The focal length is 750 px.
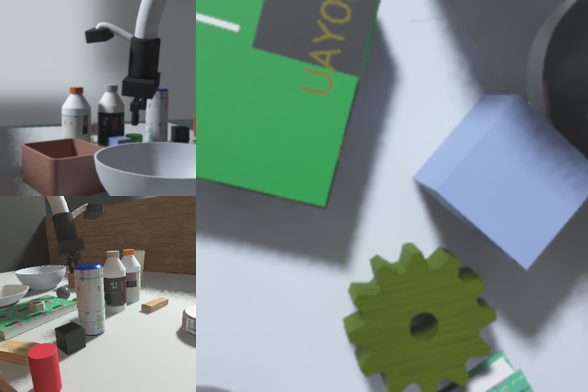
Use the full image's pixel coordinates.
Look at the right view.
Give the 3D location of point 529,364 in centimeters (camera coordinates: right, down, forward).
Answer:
(4.6, 5.7, 25.4)

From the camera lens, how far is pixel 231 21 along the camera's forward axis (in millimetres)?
201

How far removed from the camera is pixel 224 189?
0.23m

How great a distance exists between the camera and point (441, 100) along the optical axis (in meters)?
0.24

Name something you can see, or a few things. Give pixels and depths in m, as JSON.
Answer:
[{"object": "block", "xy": [509, 176], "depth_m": 0.207}, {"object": "box", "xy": [262, 73], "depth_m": 0.204}, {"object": "gear", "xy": [427, 340], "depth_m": 0.230}]

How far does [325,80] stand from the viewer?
207mm

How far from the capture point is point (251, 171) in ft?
0.68

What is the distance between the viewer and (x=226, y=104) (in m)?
0.20

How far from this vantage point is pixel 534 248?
0.693ft

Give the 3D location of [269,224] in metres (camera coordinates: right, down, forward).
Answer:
(-0.038, 0.009, 0.233)

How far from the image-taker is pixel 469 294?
0.755 feet
